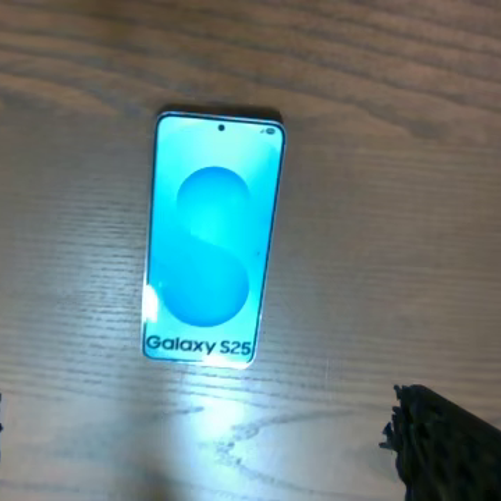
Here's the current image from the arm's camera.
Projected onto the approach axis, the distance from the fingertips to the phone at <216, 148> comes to 0.168 metres.
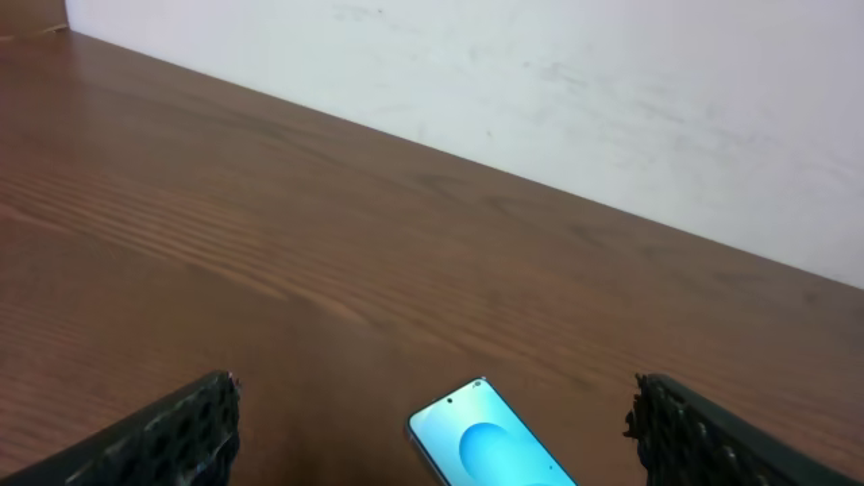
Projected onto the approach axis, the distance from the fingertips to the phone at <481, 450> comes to 0.106 metres.
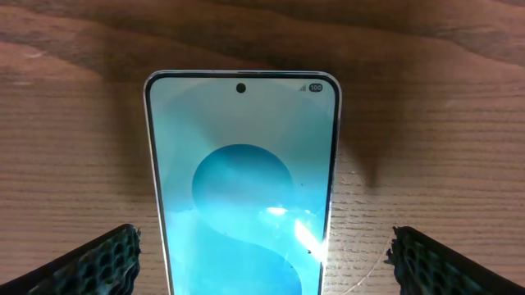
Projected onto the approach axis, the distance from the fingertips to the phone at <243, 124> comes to 0.020 metres.
